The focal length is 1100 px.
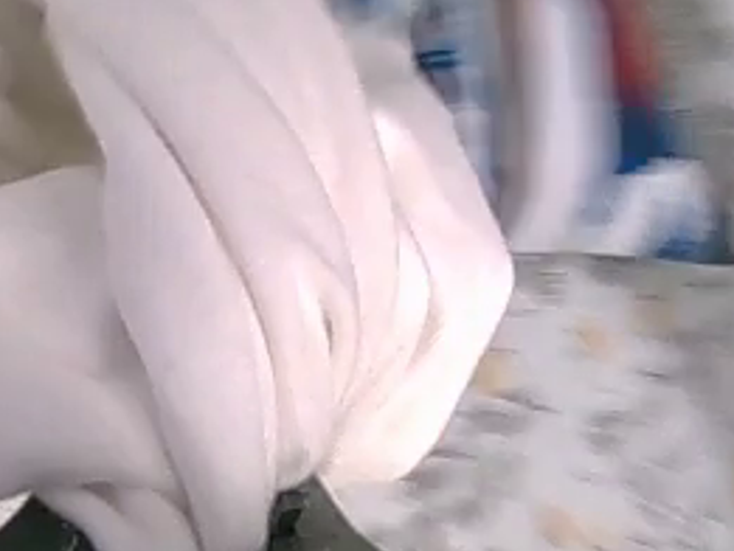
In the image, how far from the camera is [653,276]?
16.81 inches

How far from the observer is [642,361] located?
420mm

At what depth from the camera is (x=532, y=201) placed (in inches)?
14.09

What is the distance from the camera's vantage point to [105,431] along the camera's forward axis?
11.0cm

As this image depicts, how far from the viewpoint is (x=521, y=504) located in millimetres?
387

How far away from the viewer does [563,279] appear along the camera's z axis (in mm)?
407

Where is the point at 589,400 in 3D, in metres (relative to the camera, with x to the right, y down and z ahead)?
(0.078, 0.045, 0.406)

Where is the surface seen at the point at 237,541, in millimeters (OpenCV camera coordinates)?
(-13, 26, 105)

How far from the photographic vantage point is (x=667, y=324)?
427mm

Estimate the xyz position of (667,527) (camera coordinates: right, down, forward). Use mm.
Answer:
(108, 92, 416)

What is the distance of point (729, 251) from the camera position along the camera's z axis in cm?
44.2

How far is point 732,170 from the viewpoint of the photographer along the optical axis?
0.451 m
